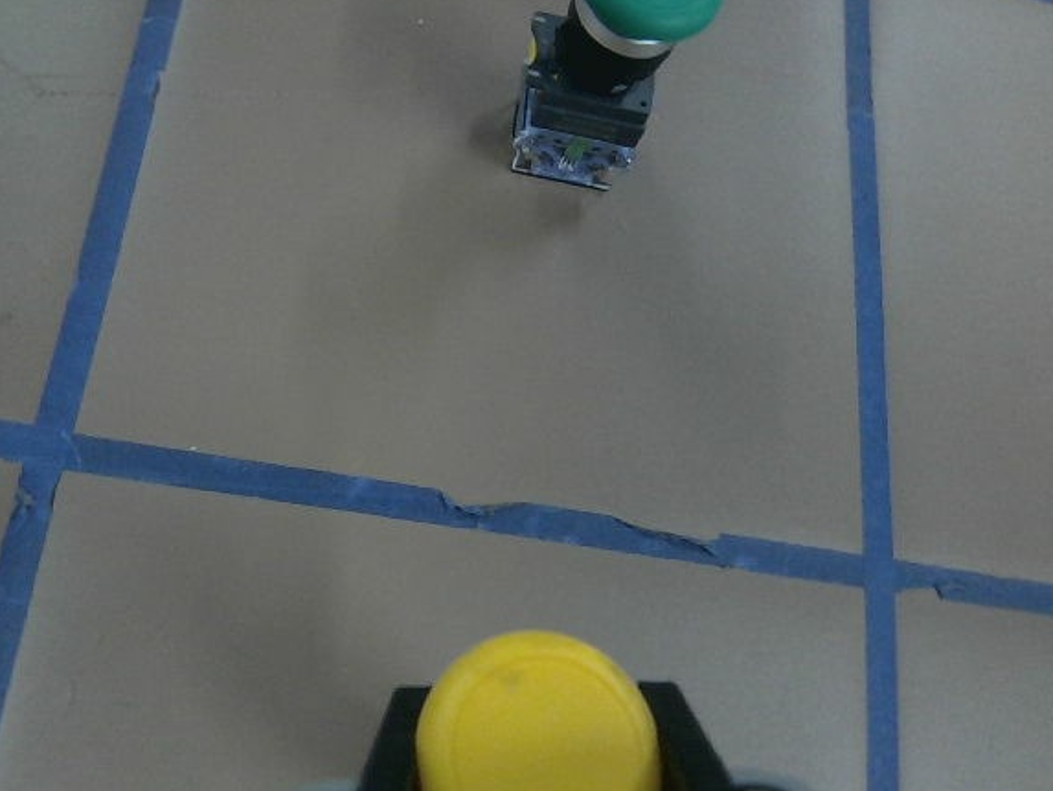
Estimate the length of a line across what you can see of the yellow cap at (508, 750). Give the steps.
Physical size ≈ 3.8 cm
Edge pixels: (418, 750), (658, 750)
Size in pixels = 658 - 418 = 240 px
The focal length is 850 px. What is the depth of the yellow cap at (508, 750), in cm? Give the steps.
Distance from the camera = focal length · physical size / size in pixels = 850 · 3.8 / 240 = 13.5 cm
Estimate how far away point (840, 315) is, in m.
0.275
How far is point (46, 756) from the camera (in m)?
0.206
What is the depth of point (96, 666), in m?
0.213
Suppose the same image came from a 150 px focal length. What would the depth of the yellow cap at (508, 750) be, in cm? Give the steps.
Distance from the camera = focal length · physical size / size in pixels = 150 · 3.8 / 240 = 2.4 cm
